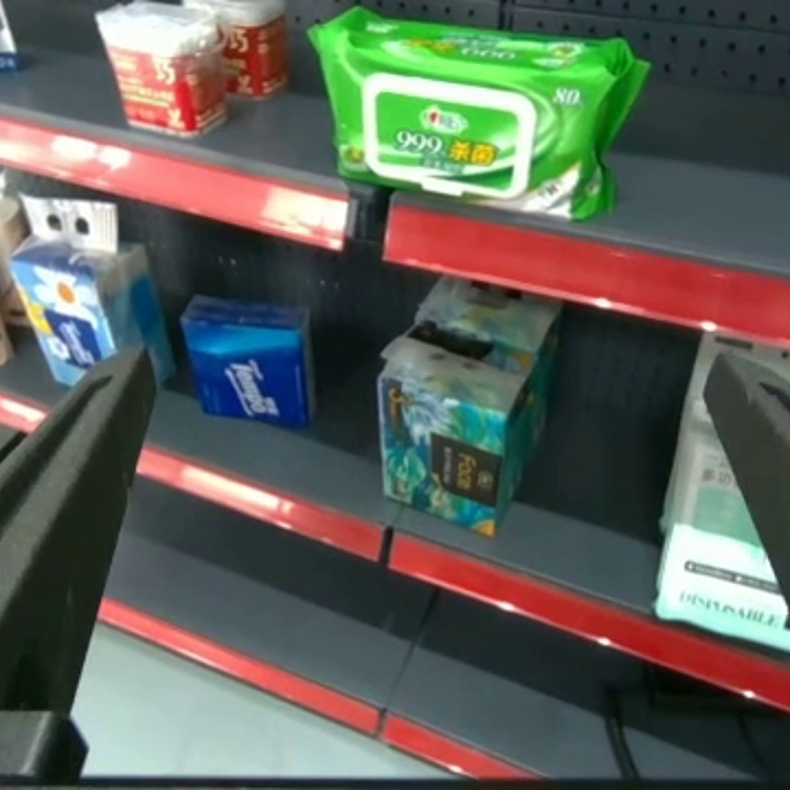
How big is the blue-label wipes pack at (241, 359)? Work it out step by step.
Real size ≈ 13.8 cm
Opposite edges: (189, 353), (309, 369)
Size in pixels = √((309 − 189)² + (369 − 353)²) = 121 px
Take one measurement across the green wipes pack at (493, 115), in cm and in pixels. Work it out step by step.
Real size ≈ 18.5 cm
Opposite edges: (331, 96), (616, 131)
Size in pixels = √((616 − 331)² + (131 − 96)²) = 287 px
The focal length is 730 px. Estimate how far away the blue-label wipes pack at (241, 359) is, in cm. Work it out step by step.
Depth = focal length × real size ÷ size in pixels = 730 × 13.8 ÷ 121 = 83.3 cm
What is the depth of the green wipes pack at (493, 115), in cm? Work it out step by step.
Depth = focal length × real size ÷ size in pixels = 730 × 18.5 ÷ 287 = 47.1 cm
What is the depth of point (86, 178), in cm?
59.4
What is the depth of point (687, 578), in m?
0.687
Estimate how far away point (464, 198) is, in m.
0.498
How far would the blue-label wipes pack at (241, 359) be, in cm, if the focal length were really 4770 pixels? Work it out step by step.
Depth = focal length × real size ÷ size in pixels = 4770 × 13.8 ÷ 121 = 544.0 cm
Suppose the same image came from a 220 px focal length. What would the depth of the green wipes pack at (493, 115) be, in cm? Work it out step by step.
Depth = focal length × real size ÷ size in pixels = 220 × 18.5 ÷ 287 = 14.2 cm
